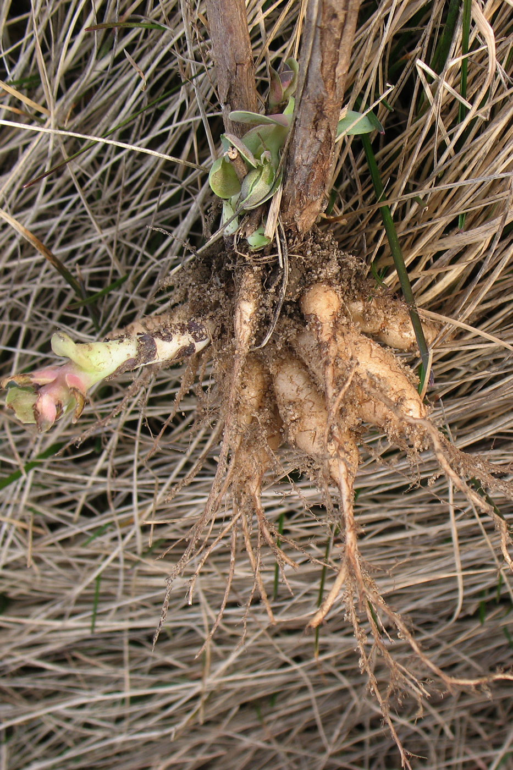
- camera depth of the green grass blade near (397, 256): 263 mm.
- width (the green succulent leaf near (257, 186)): 11 mm.
